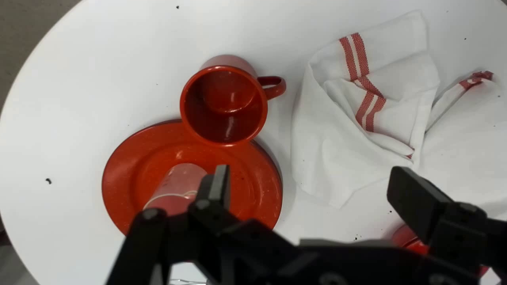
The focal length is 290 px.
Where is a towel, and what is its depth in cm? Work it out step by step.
Pixel: (363, 104)
Opposite edges: (291, 140), (437, 87)
Apparent span = √((437 − 291)² + (140 − 87)²) = 155 px
Real span ≈ 18.1 cm
Distance from the camera = focal length × real span ÷ apparent span = 290 × 18.1 ÷ 155 = 33.9 cm
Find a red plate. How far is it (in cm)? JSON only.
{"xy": [161, 147], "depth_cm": 40.5}
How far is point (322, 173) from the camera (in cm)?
40.0
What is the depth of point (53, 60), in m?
0.365
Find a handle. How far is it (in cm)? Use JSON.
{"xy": [273, 91], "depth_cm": 33.7}
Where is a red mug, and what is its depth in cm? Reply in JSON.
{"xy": [226, 96], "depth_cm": 37.6}
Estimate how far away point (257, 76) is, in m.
0.363
